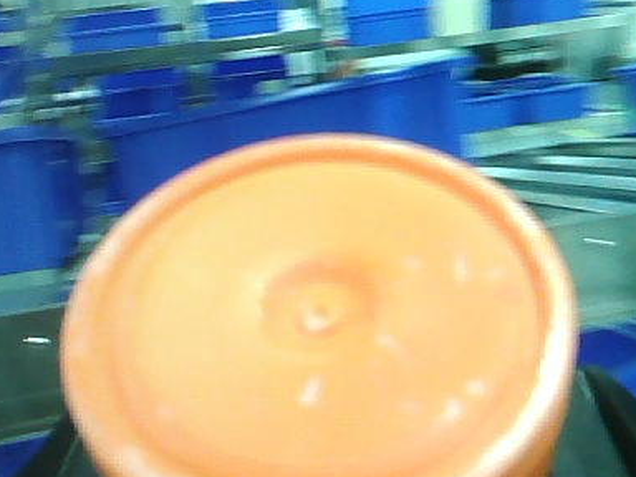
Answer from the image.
The orange capacitor near x=320, y=327 is at a depth of 3.3 inches.
Pixel x=189, y=416 appears at a camera distance of 3.0 inches.
Pixel x=378, y=390 has a depth from the camera of 3.1 inches.
From where the picture was taken, pixel x=449, y=272 is about 3.4 inches away.
The depth of pixel x=211, y=131 is 39.3 inches.
